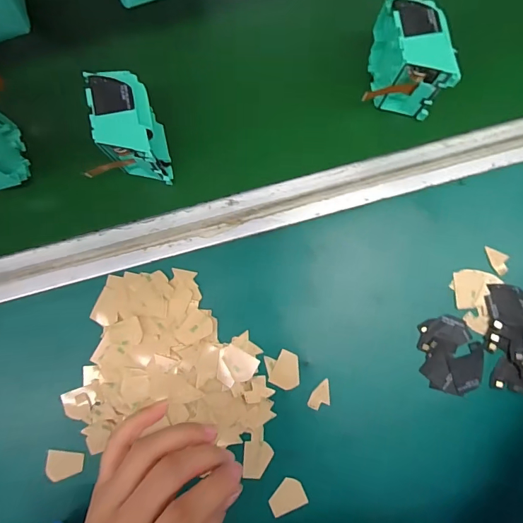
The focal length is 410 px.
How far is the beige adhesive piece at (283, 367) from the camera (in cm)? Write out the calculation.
Endpoints: (283, 349), (283, 390)
Real size ~ 3.4 cm
Size in pixels = 390 - 349 = 41 px
Distance from the camera = focal length * real size / size in pixels = 410 * 3.4 / 41 = 34.0 cm
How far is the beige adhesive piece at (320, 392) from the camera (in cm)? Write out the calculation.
Endpoints: (327, 378), (310, 408)
Real size ~ 2.8 cm
Size in pixels = sqrt((327 - 310)**2 + (408 - 378)**2) = 34 px
Distance from the camera = focal length * real size / size in pixels = 410 * 2.8 / 34 = 33.8 cm
